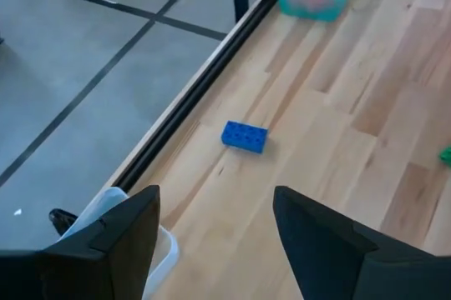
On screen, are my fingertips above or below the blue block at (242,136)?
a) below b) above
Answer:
a) below
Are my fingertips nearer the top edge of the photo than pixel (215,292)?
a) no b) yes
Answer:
b) yes
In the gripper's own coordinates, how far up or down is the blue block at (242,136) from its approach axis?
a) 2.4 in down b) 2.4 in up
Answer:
a) 2.4 in down
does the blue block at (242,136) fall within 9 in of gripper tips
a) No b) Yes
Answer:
a) No
